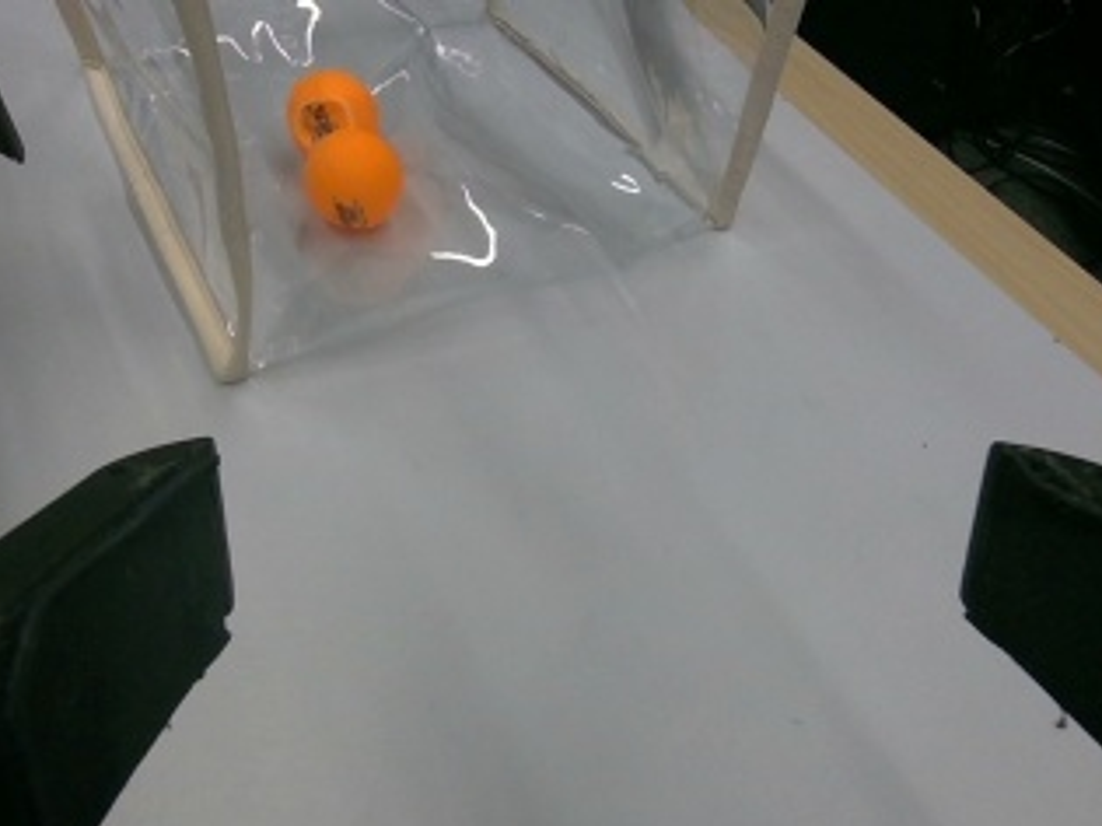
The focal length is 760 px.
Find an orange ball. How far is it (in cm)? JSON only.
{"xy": [334, 103], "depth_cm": 32.5}
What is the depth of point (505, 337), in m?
0.305
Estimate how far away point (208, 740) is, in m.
0.208
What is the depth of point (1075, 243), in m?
1.479
